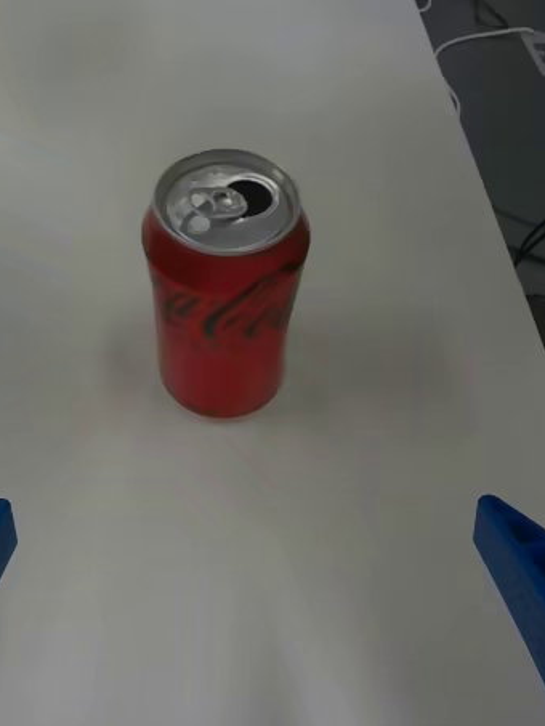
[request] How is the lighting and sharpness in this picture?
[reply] The picture is dimly lit and somewhat soft, with slightly blurred details.
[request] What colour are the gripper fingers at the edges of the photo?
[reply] The gripper fingers are blue.
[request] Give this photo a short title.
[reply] Opened soda can on a table
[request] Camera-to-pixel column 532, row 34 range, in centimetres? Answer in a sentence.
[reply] It's about 199.7 centimetres away.
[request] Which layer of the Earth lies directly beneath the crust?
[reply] The mantle
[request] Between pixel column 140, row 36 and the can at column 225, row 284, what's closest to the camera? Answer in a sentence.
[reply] Pretty sure it's the can at column 225, row 284.
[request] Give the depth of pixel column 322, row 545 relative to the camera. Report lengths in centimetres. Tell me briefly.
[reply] Roughly 28.8 centimetres from the viewpoint.
